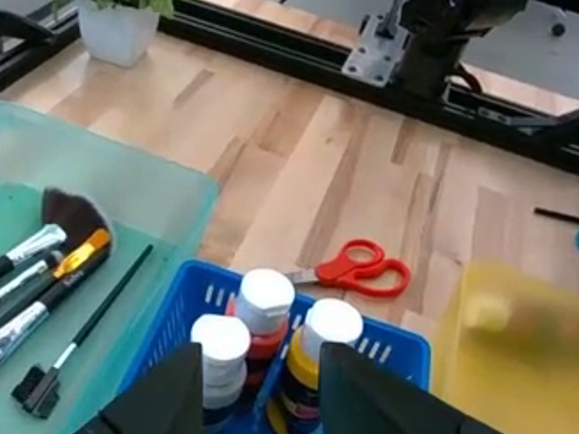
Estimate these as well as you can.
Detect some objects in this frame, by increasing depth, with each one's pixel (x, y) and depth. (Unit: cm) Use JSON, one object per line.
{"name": "paint bottle", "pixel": [265, 297], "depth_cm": 27.7}
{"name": "makeup brush", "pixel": [37, 394], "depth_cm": 32.6}
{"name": "red scissors", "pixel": [343, 270], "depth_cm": 43.5}

